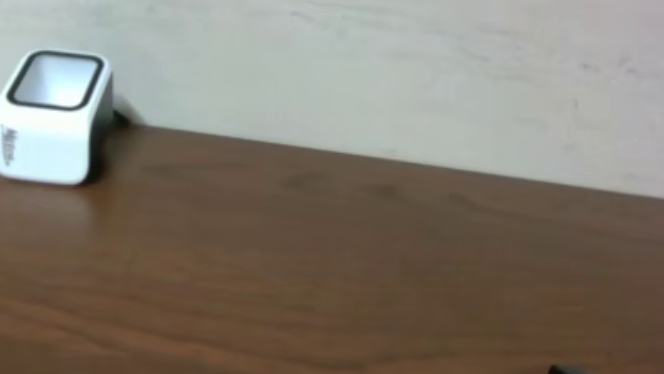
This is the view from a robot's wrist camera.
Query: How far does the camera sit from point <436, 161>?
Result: approx. 63.4 cm
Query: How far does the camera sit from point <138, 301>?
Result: approx. 34.6 cm
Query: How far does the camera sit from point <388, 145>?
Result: approx. 62.3 cm
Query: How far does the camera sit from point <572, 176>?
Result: approx. 64.9 cm
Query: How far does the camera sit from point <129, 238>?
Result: approx. 40.6 cm
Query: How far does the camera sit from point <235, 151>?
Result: approx. 58.1 cm
